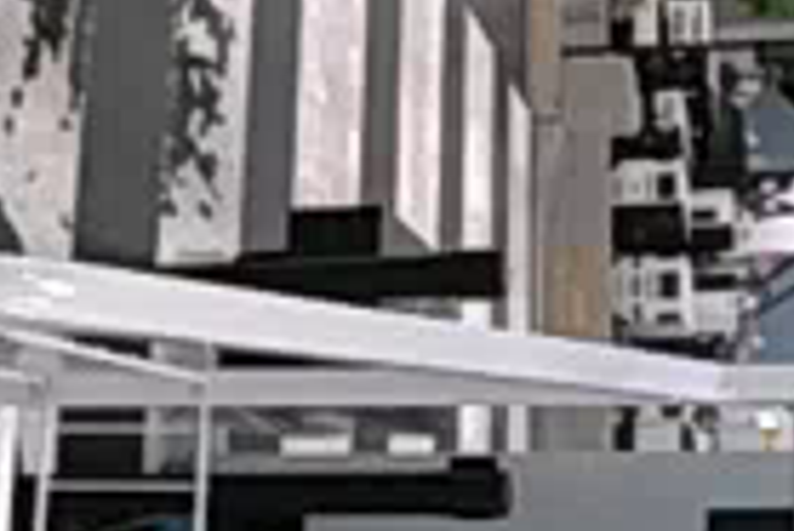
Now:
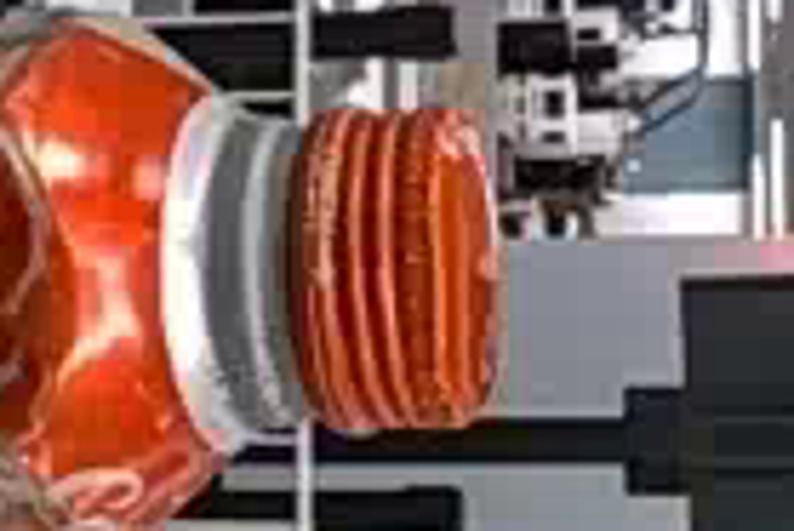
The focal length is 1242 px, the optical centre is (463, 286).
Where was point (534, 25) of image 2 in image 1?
[648, 208]
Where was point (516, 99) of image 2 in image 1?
[631, 281]
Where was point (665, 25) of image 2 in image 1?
[782, 203]
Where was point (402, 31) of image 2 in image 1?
[456, 275]
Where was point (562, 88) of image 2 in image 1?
[677, 269]
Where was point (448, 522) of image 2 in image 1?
out of view
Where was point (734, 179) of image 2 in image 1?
out of view
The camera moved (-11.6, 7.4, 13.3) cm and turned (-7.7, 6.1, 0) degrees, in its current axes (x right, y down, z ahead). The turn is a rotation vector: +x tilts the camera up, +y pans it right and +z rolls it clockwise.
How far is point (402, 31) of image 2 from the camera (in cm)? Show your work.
Same point in image 1: (456, 275)
Lens distortion: small
With the camera's turn undone = (456, 275) rotated by (7.7, -6.1, 0) degrees = (322, 106)
Parallax in x = 322 - 402 = -80 px
Pixels from centre = 322 - 463 = -141 px
Depth = (focal length × move right - pixels from centre × move ahead) / parallax = (1242 × (-11.6) - (-141) × 13.3) / (-80) = (-14407.2 - (-1875.3)) / (-80) = -12531.9 / (-80) = 156.6 cm
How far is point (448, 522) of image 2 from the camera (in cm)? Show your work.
Same point in image 1: out of view, so can't triangulate
Depth ≈ 153.3 cm
